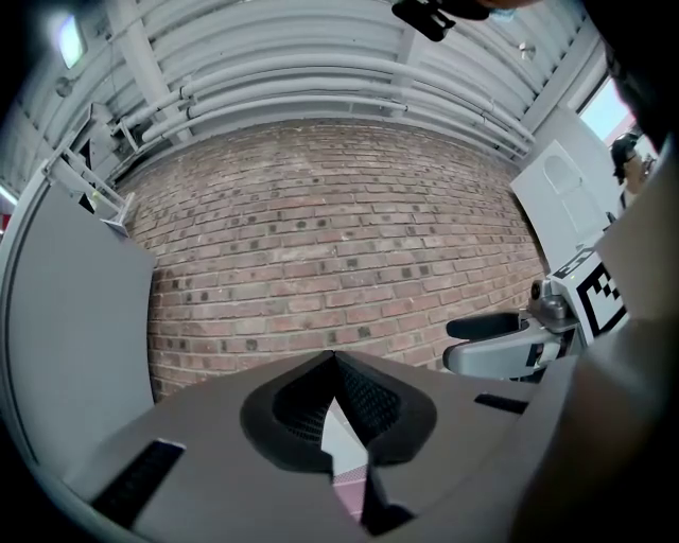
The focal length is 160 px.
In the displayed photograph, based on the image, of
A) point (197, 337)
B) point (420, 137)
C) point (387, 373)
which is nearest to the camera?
point (387, 373)

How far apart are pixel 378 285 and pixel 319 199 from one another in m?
0.428

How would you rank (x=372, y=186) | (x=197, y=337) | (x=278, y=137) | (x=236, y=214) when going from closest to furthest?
(x=197, y=337) < (x=236, y=214) < (x=372, y=186) < (x=278, y=137)

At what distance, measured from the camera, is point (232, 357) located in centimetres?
43.7

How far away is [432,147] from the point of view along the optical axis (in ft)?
2.955

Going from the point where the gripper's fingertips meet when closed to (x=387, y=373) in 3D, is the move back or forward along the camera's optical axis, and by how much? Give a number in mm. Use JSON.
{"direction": "back", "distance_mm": 38}

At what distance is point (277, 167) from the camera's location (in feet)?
2.283

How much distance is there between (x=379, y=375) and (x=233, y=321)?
1.839ft

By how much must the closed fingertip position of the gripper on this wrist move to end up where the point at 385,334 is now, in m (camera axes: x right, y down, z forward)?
(0.148, 0.155, 0.393)

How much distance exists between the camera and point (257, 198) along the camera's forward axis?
0.626 metres

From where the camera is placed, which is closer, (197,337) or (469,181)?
(197,337)

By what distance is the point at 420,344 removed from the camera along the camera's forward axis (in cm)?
49.9

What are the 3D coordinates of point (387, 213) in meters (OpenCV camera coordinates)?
(0.210, -0.253, 0.651)

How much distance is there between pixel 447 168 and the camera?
2.729ft

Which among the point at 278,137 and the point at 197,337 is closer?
the point at 197,337

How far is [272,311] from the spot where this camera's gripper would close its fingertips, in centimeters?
45.3

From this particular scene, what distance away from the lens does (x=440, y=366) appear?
18.79 inches

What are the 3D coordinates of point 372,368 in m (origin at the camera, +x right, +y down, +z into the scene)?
(0.019, 0.054, 0.081)

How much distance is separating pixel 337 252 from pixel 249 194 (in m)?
0.494

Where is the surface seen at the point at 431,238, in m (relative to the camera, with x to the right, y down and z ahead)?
(0.403, -0.149, 0.635)

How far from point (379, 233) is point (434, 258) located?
25.4 cm

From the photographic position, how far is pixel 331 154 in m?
0.752

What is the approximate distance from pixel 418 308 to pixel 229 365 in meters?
0.685

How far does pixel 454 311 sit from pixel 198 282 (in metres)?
1.001

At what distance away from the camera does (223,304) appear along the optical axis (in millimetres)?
485

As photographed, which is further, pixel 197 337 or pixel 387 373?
pixel 197 337

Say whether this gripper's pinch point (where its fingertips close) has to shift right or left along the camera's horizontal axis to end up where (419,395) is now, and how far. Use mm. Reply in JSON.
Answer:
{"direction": "right", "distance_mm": 24}
